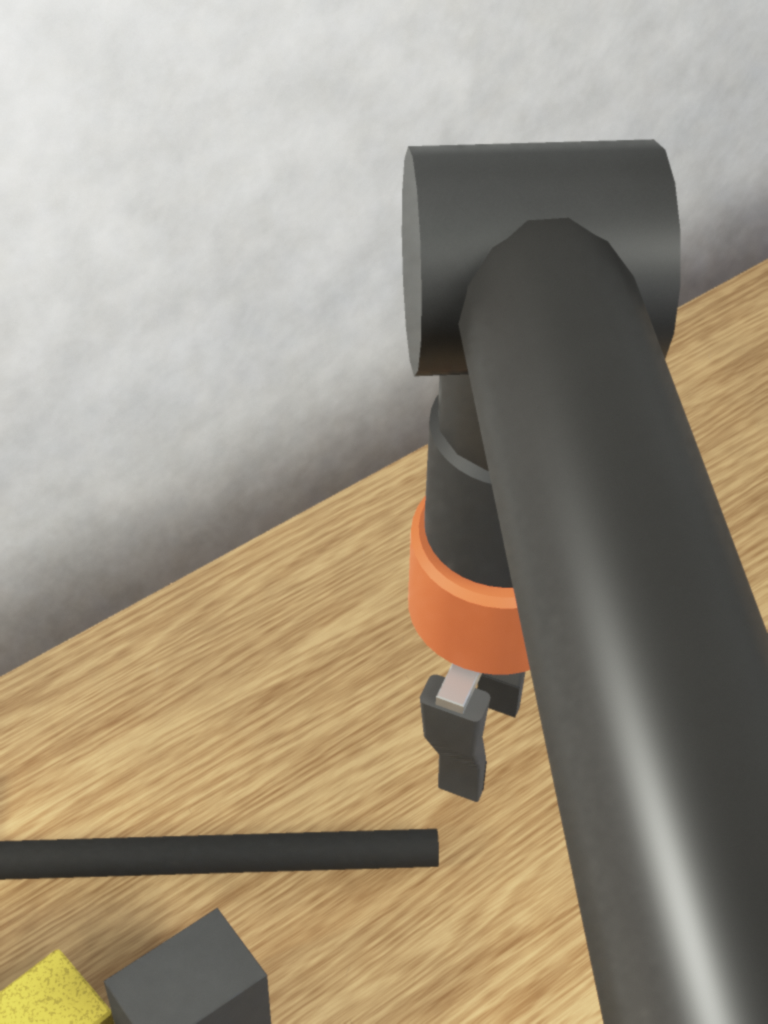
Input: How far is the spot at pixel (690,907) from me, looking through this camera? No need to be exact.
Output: 28 cm
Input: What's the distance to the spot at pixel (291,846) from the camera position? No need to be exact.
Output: 105 cm
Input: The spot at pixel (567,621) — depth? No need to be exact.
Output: 35 cm
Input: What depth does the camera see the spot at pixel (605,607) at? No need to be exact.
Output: 34 cm
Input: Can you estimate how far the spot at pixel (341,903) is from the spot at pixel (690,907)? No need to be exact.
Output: 80 cm
